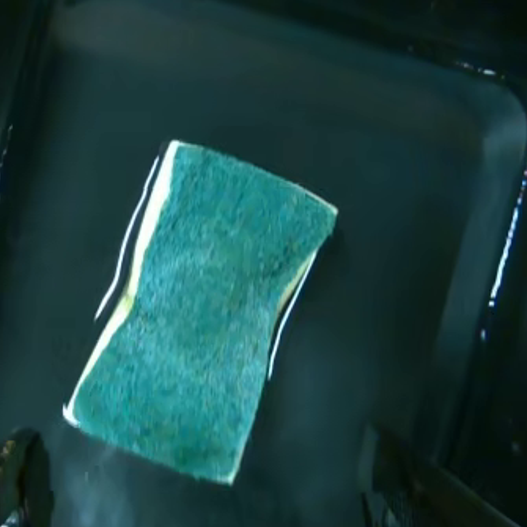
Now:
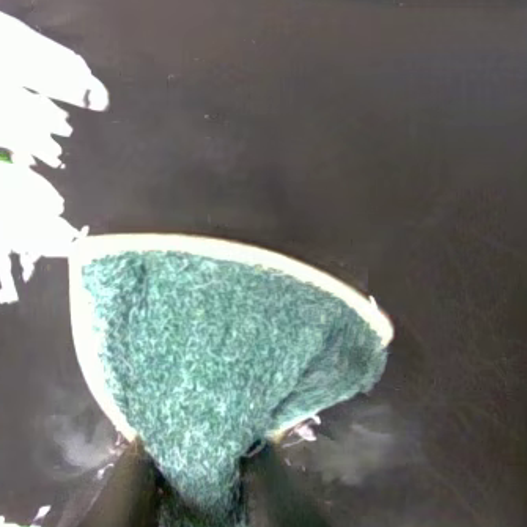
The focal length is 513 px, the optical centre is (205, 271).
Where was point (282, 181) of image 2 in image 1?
[271, 161]
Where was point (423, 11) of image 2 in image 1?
[366, 75]
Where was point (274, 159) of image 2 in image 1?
[268, 147]
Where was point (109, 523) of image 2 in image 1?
on the gripper
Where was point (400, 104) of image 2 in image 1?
[346, 127]
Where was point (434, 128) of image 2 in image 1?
[364, 144]
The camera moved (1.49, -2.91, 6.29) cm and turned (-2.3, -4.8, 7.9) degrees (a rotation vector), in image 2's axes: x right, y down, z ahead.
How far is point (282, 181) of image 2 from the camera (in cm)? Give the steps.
Same point in image 1: (271, 161)
Lens distortion: small
Without the rotation = (271, 161) rotated by (2.3, 4.8, -7.9) degrees = (298, 126)
Disparity in y = 126 − 181 = -55 px
Pixels from centre = 126 − 271 = -145 px
Depth = (focal length × move down − pixels from centre × move ahead) / disparity = (513 × (-2.91) − (-145) × 6.29) / (-55) = (-1492.83 − (-912.05)) / (-55) = -580.78 / (-55) = 10.6 cm
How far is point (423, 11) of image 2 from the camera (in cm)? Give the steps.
Same point in image 1: (366, 75)
Lens distortion: small
Without the rotation = (366, 75) rotated by (2.3, 4.8, -7.9) degrees = (386, 21)
Disparity in x = 386 − 423 = -37 px
Pixels from centre = 386 − 205 = 181 px
Depth = (focal length × move right − pixels from centre × move ahead) / disparity = (513 × 1.49 − 181 × 6.29) / (-37) = (764.37 − 1138.49) / (-37) = -374.12 / (-37) = 10.1 cm
